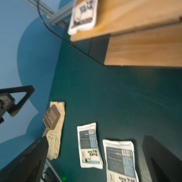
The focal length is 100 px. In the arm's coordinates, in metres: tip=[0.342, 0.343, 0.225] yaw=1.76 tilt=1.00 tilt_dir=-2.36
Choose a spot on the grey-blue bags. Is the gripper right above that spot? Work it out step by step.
Grey-blue bags: pixel (119, 159)
Going straight down, the gripper lands at: (150, 132)
Offset right in the picture ≈ -0.082 m
Offset up in the picture ≈ -0.069 m
Picture right, in the arm's axes = (cos(yaw), sin(yaw)) = (cos(1.76), sin(1.76)) = (-0.188, 0.982)
Picture up, in the arm's axes = (-sin(yaw), cos(yaw)) = (-0.982, -0.188)
Move = offset right × picture right + offset up × picture up = -0.082 × (-0.188, 0.982) + (-0.069) × (-0.982, -0.188) = (0.083, -0.068) m
Target = tip + move = (0.342, 0.343) + (0.083, -0.068) = (0.425, 0.275) m
Distance to move = √(0.083² + (-0.068)²) = 0.107 m
Lined up (within 0.02 m)? 0.107 ≥ 0.02, so no
